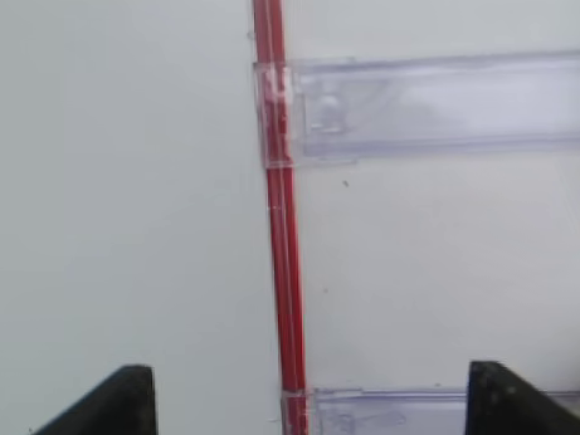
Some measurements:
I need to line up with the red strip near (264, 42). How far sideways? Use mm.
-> left by 15 mm
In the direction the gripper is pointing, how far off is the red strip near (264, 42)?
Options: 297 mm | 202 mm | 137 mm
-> 137 mm
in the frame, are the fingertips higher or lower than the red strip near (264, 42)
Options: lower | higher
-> lower
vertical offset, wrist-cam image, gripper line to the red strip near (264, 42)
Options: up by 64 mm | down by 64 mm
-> up by 64 mm
